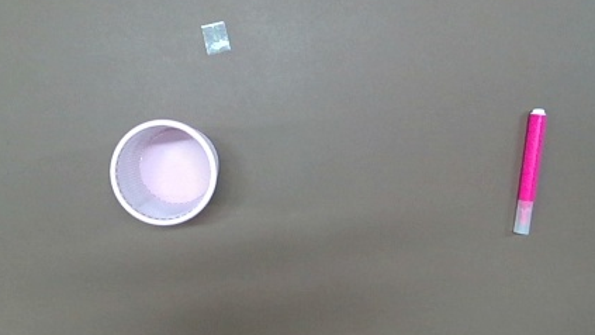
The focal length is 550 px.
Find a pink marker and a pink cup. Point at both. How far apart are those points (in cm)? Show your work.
Pink marker: at (539, 118), depth ≈ 55.9 cm
Pink cup: at (163, 168), depth ≈ 55.0 cm
Offset across the image ≈ 38.8 cm
Depth offset = 55.9 − 55.0 = 0.9 cm
Total distance = √(offset across the image² + depth offset²) = √(38.8² + 0.9²) = 38.8 cm
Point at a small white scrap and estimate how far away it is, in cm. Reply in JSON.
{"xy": [214, 31], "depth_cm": 54.7}
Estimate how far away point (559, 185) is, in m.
0.573
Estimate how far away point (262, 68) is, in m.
0.552
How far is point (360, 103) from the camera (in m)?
0.558
